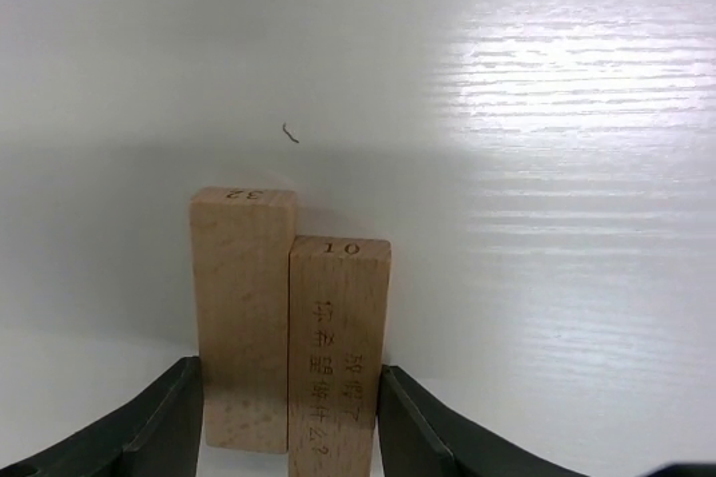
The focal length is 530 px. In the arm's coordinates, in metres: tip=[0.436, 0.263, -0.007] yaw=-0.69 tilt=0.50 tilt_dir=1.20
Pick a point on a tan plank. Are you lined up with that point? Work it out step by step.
Tan plank: pixel (339, 275)
Spot straight below the gripper: (288, 375)
Error right in the picture ≈ 0.015 m
Error up in the picture ≈ 0.034 m
Picture right, in the arm's axes = (cos(yaw), sin(yaw)) = (cos(-0.69), sin(-0.69)) = (0.771, -0.637)
Picture up, in the arm's axes = (-sin(yaw), cos(yaw)) = (0.637, 0.771)
Move = error right · picture right + error up · picture up = 0.015 · (0.771, -0.637) + 0.034 · (0.637, 0.771) = (0.033, 0.017) m
New position = tip + move = (0.436, 0.263) + (0.033, 0.017) = (0.469, 0.280) m
Distance to move = √(0.033² + 0.017²) = 0.037 m
Lined up (within 0.02 m)? 0.037 ≥ 0.02, so no
